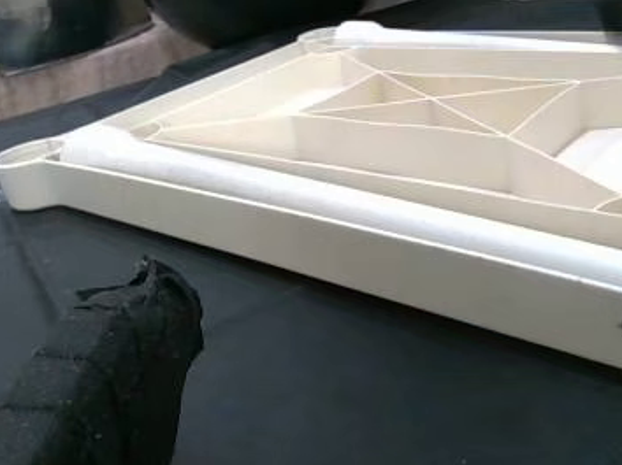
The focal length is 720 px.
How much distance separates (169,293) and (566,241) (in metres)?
0.198

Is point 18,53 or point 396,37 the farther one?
point 18,53

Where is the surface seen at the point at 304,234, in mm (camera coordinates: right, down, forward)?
(-2, 1, 342)

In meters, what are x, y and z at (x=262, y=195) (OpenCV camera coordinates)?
(-0.024, -0.019, 0.377)

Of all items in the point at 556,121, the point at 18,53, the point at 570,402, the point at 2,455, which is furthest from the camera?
the point at 18,53

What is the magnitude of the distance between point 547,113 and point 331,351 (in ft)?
0.676

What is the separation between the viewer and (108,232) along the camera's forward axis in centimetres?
45.3

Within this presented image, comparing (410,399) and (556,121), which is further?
(556,121)

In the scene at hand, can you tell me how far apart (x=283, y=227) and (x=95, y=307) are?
265mm

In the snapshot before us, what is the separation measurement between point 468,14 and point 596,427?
651 millimetres

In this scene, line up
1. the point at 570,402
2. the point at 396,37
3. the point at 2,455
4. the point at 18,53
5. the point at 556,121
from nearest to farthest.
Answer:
the point at 2,455 → the point at 570,402 → the point at 556,121 → the point at 396,37 → the point at 18,53

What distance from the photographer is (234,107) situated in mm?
567

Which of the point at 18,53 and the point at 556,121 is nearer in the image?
the point at 556,121

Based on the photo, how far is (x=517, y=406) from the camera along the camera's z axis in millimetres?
243

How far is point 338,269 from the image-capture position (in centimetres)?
33.1

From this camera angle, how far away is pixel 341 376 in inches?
11.02

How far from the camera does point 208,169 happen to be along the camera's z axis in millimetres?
415

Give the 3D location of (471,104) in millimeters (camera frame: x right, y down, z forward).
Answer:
(104, -83, 454)

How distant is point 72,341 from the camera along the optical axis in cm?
8.1

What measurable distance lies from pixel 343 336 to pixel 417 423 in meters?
0.065

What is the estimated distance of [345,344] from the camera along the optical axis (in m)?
0.299

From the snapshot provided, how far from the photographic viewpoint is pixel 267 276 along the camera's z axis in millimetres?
362

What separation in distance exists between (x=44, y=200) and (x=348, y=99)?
21.9 cm
